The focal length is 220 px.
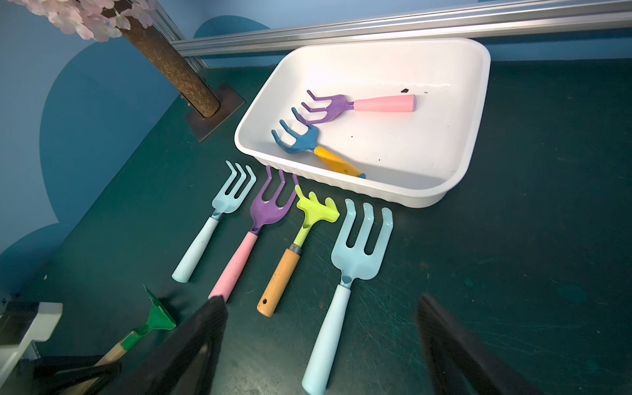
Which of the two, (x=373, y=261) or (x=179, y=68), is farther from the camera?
(x=179, y=68)

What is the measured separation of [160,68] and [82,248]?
426 millimetres

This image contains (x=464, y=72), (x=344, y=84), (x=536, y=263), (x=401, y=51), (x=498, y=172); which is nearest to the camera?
(x=536, y=263)

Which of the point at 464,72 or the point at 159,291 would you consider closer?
the point at 464,72

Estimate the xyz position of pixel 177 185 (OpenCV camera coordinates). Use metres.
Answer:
(-0.312, -0.011, 0.503)

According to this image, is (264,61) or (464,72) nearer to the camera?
(464,72)

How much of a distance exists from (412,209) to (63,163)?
781mm

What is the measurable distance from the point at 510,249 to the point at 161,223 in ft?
1.904

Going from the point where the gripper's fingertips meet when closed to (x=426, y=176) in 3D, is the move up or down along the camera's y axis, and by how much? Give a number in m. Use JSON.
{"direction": "up", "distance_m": 0.069}

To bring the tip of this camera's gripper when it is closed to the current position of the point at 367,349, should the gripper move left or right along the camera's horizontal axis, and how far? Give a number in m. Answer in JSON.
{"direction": "right", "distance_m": 0.060}

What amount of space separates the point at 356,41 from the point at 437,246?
35.2 cm

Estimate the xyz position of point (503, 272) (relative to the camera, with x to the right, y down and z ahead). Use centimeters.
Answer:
(20.7, 8.5, 24.4)

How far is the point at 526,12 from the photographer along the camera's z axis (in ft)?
0.898

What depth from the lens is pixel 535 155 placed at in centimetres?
28.7

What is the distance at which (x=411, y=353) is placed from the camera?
0.083m

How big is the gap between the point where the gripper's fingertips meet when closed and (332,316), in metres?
0.191

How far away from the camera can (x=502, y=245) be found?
255mm

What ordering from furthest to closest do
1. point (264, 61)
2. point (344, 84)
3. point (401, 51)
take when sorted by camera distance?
point (264, 61)
point (344, 84)
point (401, 51)

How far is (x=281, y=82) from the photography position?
17.67 inches

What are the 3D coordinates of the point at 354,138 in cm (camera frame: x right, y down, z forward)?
(7.0, -8.7, 39.5)

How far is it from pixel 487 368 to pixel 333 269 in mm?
256

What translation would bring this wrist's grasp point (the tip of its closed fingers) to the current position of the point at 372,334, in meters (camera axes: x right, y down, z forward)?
(0.066, 0.105, 0.161)

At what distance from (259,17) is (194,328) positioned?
2.013 ft

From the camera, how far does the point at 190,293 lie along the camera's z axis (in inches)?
14.14

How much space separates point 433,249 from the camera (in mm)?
276

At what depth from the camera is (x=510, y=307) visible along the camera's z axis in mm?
229

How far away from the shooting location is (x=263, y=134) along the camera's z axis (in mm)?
431
